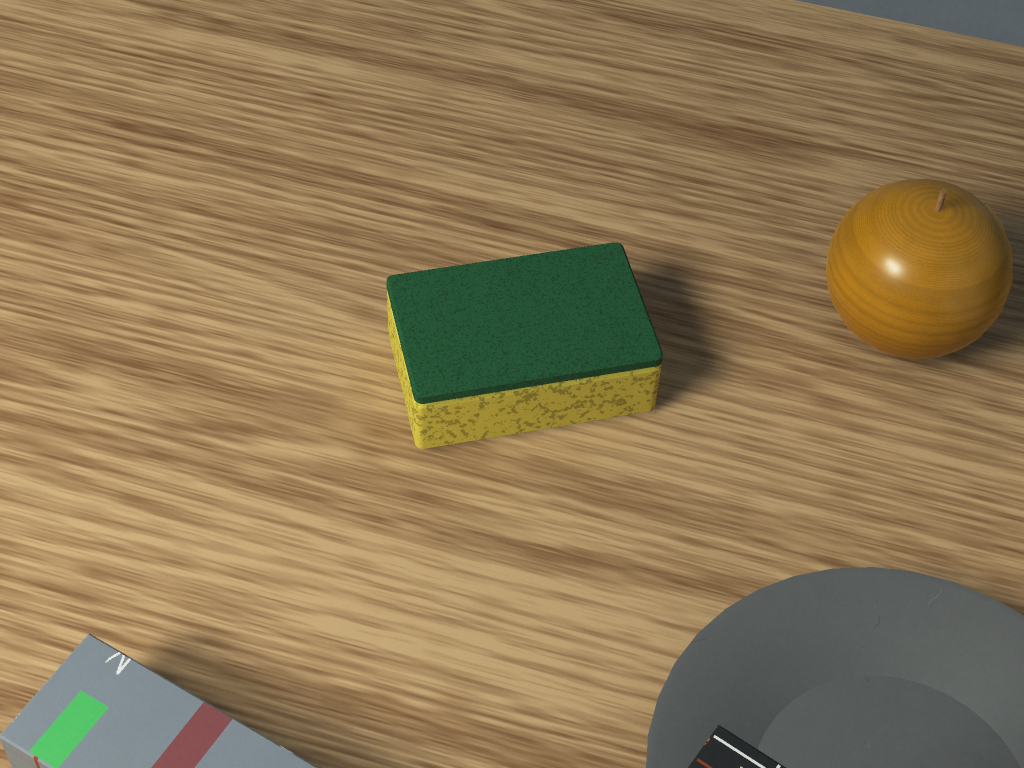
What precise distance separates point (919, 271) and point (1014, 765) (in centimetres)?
19.1

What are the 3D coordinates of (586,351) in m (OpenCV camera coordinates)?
(0.029, -0.013, 0.653)

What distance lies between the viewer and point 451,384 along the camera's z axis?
64.0 centimetres

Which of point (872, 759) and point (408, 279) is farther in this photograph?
point (408, 279)

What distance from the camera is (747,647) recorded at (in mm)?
598

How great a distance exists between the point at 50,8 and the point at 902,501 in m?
0.479

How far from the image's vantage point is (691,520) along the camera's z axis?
647mm

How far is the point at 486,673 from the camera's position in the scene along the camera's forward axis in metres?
0.603

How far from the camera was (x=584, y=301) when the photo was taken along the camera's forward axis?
2.195ft

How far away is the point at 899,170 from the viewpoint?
77.4cm

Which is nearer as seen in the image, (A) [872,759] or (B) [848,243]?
(A) [872,759]

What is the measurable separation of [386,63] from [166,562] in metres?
0.296

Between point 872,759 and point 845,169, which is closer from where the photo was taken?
point 872,759

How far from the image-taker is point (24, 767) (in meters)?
0.553

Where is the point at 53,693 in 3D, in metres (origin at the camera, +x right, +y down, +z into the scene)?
(-0.152, 0.103, 0.553)

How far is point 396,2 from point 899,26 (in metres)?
0.254

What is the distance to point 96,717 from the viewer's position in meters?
0.548
